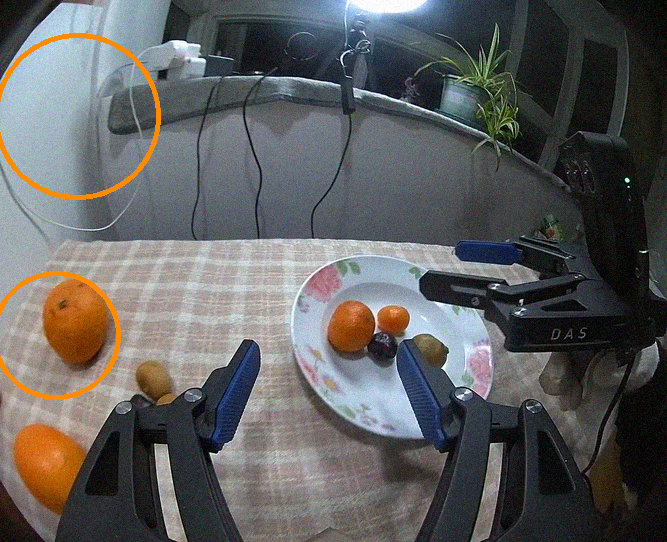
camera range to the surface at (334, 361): 7 inches
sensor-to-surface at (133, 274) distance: 8 inches
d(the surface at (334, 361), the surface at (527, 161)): 27 inches
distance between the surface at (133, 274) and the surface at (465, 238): 28 inches
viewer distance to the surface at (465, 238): 24 inches
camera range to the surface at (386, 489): 5 inches
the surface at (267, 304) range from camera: 9 inches
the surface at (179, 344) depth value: 7 inches
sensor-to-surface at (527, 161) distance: 18 inches
